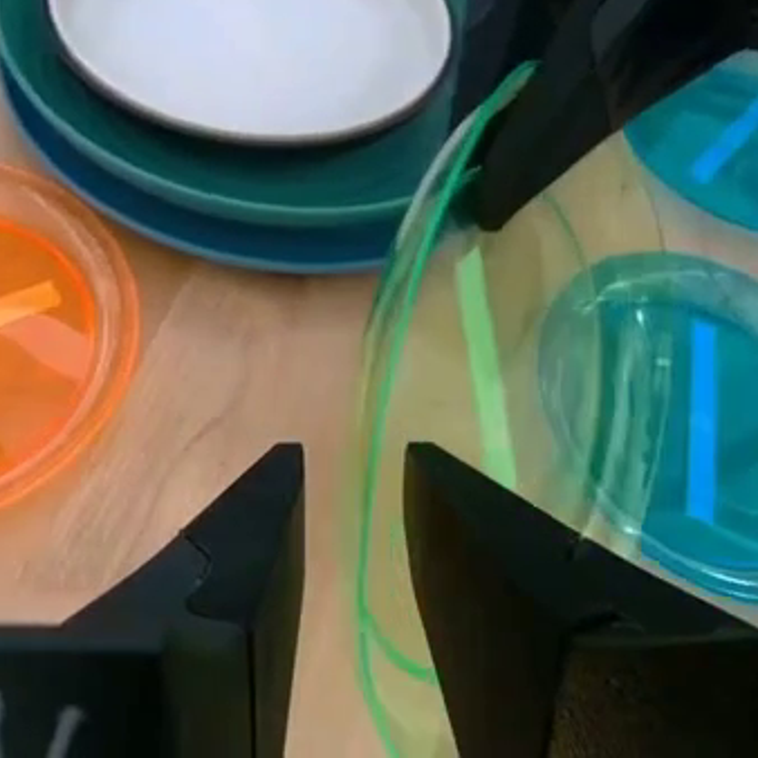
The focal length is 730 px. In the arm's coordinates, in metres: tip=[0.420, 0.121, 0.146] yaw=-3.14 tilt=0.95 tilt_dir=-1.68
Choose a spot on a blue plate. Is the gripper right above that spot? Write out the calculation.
Blue plate: pixel (216, 225)
Where the gripper would land: (251, 674)
Offset right in the picture: about -0.023 m
Offset up in the picture: about 0.161 m
Picture right, in the arm's axes = (cos(yaw), sin(yaw)) = (cos(-3.14), sin(-3.14)) = (-1.000, -0.002)
Picture up, in the arm's axes = (-sin(yaw), cos(yaw)) = (0.002, -1.000)
Move = offset right * picture right + offset up * picture up = -0.023 * (-1.000, -0.002) + 0.161 * (0.002, -1.000) = (0.023, -0.161) m
Target = tip + move = (0.420, 0.121) + (0.023, -0.161) = (0.443, -0.040) m
Distance to move = sqrt(0.023^2 + (-0.161)^2) = 0.163 m
Lined up (within 0.02 m)? 0.163 >= 0.02, so no
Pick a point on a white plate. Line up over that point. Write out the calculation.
White plate: pixel (247, 32)
Where the gripper would land: (251, 674)
Offset right in the picture: about -0.016 m
Offset up in the picture: about 0.281 m
Picture right, in the arm's axes = (cos(yaw), sin(yaw)) = (cos(-3.14), sin(-3.14)) = (-1.000, -0.002)
Picture up, in the arm's axes = (-sin(yaw), cos(yaw)) = (0.002, -1.000)
Move = offset right * picture right + offset up * picture up = -0.016 * (-1.000, -0.002) + 0.281 * (0.002, -1.000) = (0.017, -0.281) m
Target = tip + move = (0.420, 0.121) + (0.017, -0.281) = (0.437, -0.160) m
Distance to move = sqrt(0.017^2 + (-0.281)^2) = 0.282 m
Already lined up (within 0.02 m)? 0.282 >= 0.02, so no
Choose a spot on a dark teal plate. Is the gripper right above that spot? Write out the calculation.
Dark teal plate: pixel (236, 164)
Where the gripper would land: (251, 674)
Offset right in the picture: about -0.017 m
Offset up in the picture: about 0.184 m
Picture right, in the arm's axes = (cos(yaw), sin(yaw)) = (cos(-3.14), sin(-3.14)) = (-1.000, -0.002)
Picture up, in the arm's axes = (-sin(yaw), cos(yaw)) = (0.002, -1.000)
Move = offset right * picture right + offset up * picture up = -0.017 * (-1.000, -0.002) + 0.184 * (0.002, -1.000) = (0.017, -0.184) m
Target = tip + move = (0.420, 0.121) + (0.017, -0.184) = (0.437, -0.063) m
Distance to move = sqrt(0.017^2 + (-0.184)^2) = 0.185 m
Lined up (within 0.02 m)? 0.185 >= 0.02, so no
